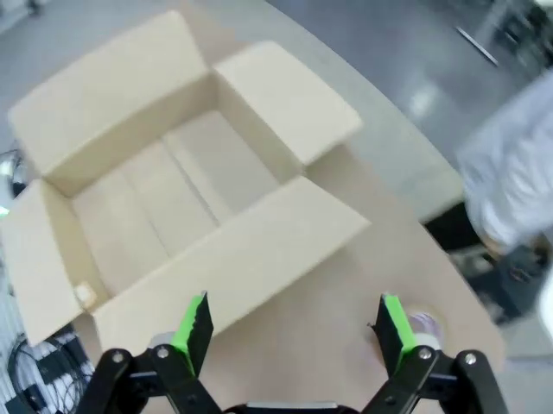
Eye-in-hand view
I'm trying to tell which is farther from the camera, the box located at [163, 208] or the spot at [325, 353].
The box located at [163, 208].
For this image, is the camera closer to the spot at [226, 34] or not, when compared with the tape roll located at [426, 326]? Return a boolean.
False
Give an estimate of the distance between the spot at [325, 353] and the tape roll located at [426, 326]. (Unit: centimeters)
About 15.7 cm.
